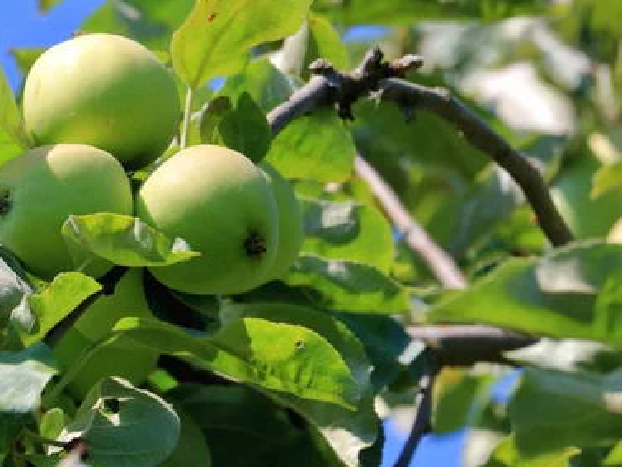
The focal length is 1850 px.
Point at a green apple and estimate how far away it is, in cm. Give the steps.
Position in the image: (103, 98)
Endpoints: (27, 80), (180, 119)
Size in pixels = √((180 − 27)² + (119 − 80)²) = 158 px
True size ≈ 6.3 cm
Depth = focal length × true size ÷ size in pixels = 1850 × 6.3 ÷ 158 = 73.8 cm
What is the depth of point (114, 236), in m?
0.67
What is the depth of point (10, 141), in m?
0.76
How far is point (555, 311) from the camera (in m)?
0.86
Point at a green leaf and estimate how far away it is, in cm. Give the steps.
Position in the image: (256, 355)
Endpoints: (117, 322), (352, 378)
Size in pixels = √((352 − 117)² + (378 − 322)²) = 242 px
True size ≈ 9.4 cm
Depth = focal length × true size ÷ size in pixels = 1850 × 9.4 ÷ 242 = 71.9 cm
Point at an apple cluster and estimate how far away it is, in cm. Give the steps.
Position in the image: (141, 179)
Endpoints: (32, 66), (220, 294)
Size in pixels = √((220 − 32)² + (294 − 66)²) = 296 px
True size ≈ 11.4 cm
Depth = focal length × true size ÷ size in pixels = 1850 × 11.4 ÷ 296 = 71.2 cm
